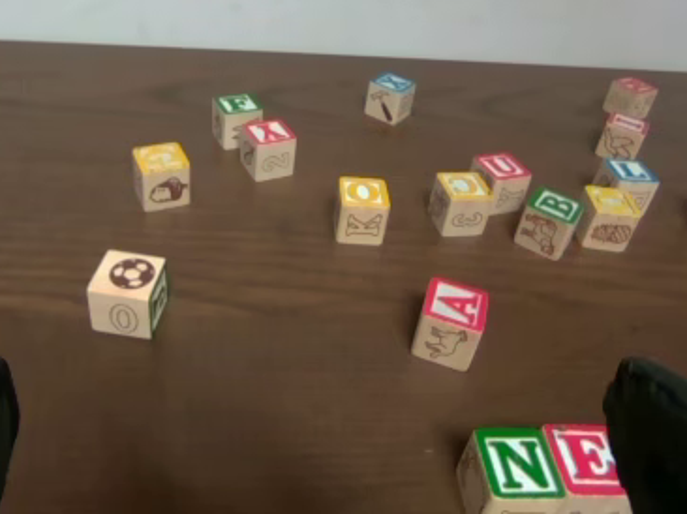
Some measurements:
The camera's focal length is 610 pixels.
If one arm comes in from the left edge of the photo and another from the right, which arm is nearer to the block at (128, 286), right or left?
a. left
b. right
a.
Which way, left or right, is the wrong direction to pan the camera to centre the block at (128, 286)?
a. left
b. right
b.
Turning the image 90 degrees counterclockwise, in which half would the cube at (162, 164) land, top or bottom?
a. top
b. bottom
b.
